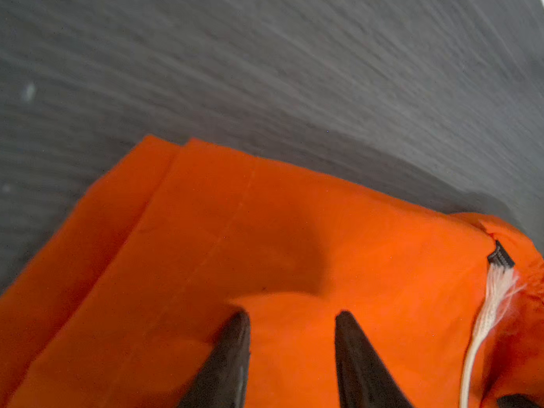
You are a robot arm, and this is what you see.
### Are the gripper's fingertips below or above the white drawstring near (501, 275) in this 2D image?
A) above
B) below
B)

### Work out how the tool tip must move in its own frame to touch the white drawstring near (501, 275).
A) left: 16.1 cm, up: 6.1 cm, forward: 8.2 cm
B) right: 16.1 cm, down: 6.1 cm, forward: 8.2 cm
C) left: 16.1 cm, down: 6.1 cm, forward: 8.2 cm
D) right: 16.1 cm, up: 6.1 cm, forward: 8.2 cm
B)

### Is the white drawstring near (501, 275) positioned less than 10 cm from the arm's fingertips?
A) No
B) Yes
A)

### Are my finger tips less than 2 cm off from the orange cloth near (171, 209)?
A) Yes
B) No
B)

